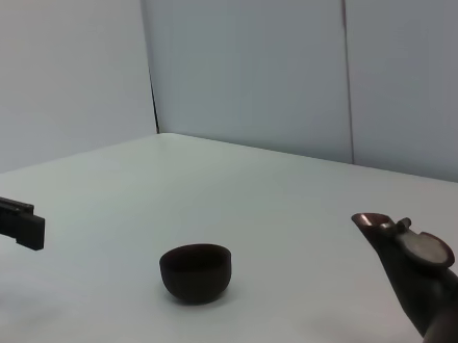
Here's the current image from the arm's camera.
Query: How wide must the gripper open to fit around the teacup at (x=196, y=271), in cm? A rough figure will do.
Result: 5 centimetres
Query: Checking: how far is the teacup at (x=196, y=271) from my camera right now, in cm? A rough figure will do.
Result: 46 centimetres
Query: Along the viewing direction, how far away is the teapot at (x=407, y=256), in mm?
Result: 281 millimetres
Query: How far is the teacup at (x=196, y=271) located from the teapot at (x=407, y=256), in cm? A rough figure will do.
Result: 20 centimetres
